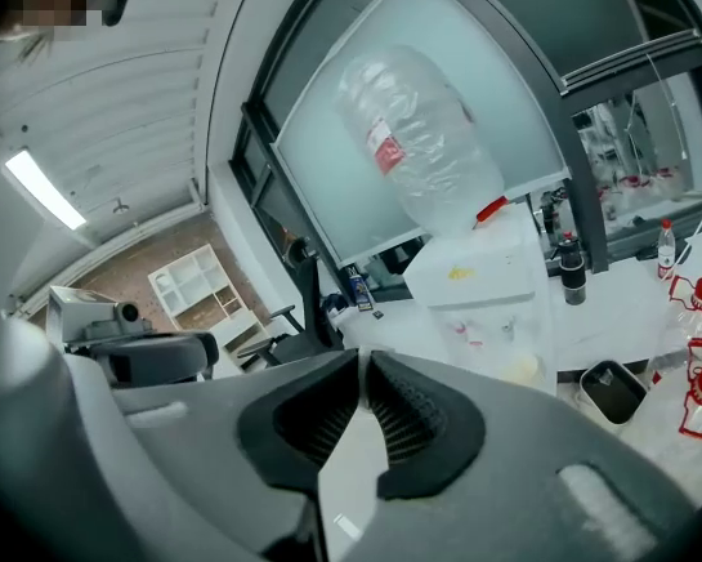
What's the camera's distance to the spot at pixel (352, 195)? 1174 millimetres
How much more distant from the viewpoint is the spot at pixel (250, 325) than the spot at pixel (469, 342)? 2217 millimetres
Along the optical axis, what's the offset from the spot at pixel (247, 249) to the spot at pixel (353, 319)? -619 millimetres
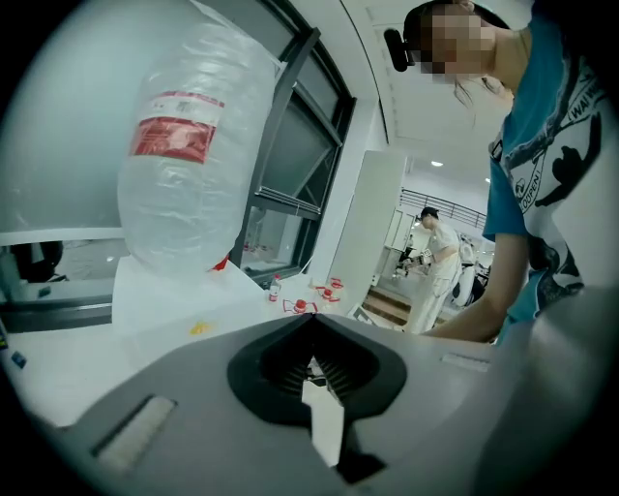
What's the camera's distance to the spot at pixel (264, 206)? 891 millimetres
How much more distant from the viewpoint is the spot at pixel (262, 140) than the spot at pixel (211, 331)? 479 millimetres
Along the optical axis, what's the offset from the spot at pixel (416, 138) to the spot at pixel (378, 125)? -385 millimetres
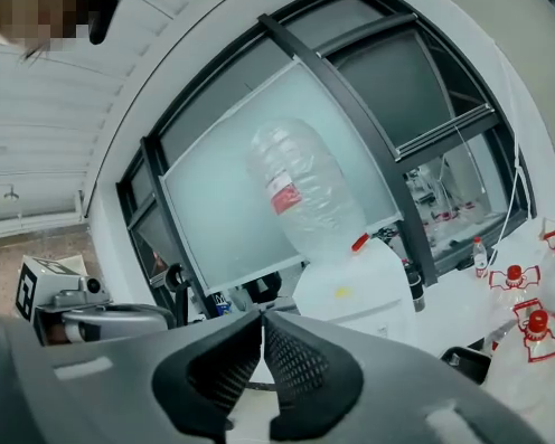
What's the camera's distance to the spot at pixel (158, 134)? 1448 millimetres
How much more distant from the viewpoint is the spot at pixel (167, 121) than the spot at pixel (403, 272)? 1011 millimetres
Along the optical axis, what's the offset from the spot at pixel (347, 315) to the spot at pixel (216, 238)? 872 millimetres
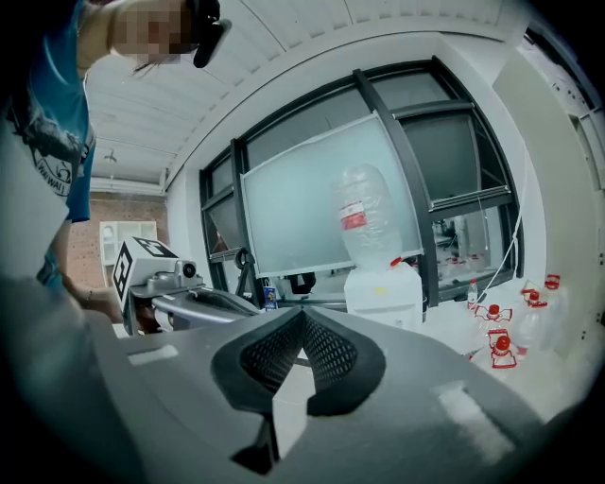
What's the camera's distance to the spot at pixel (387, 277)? 490 millimetres
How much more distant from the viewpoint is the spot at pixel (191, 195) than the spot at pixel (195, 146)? 322 millimetres
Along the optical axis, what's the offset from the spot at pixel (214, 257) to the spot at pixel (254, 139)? -278 millimetres
